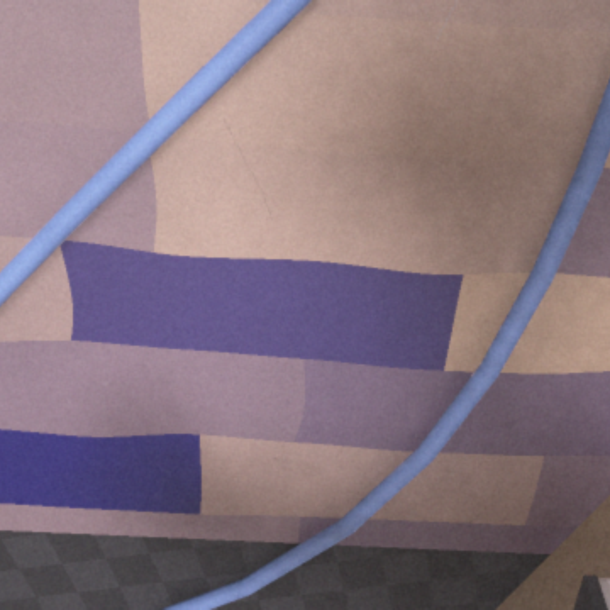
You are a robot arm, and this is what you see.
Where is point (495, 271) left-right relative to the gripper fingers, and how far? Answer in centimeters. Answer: 5.2 cm to the right or so.
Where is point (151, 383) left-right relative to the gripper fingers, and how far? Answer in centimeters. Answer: 4.0 cm to the left or so.
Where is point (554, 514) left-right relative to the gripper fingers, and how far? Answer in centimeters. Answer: 7.9 cm to the right or so.
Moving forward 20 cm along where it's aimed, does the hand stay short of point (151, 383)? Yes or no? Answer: no
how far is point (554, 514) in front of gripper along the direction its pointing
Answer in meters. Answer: Looks like 0.095 m.
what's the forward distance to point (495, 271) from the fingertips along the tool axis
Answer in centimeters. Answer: About 9.4 cm along the axis.
